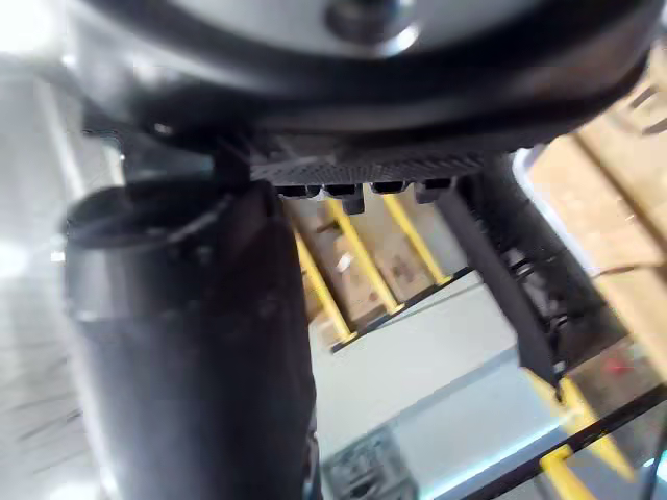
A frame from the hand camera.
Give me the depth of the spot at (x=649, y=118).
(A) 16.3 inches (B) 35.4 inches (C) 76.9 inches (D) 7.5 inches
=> (A) 16.3 inches
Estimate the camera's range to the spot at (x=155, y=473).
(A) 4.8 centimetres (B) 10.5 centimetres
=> (A) 4.8 centimetres
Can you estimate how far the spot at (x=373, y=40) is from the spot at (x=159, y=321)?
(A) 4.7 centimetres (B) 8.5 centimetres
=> (A) 4.7 centimetres
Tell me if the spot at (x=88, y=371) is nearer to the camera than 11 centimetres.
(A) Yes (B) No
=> (A) Yes
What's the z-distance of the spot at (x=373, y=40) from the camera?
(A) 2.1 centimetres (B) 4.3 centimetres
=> (B) 4.3 centimetres
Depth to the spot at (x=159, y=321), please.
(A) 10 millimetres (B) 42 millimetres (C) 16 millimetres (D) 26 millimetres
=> (B) 42 millimetres
